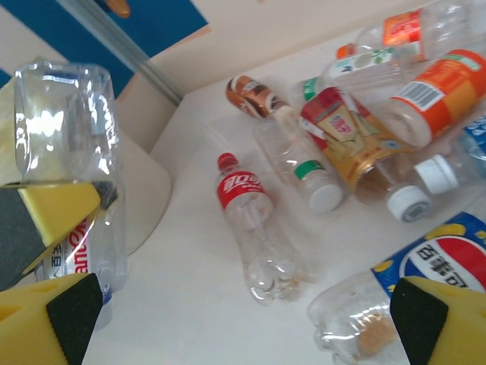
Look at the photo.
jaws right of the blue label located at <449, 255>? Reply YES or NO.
NO
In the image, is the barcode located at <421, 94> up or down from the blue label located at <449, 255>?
up
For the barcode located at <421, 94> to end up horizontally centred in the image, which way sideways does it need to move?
left
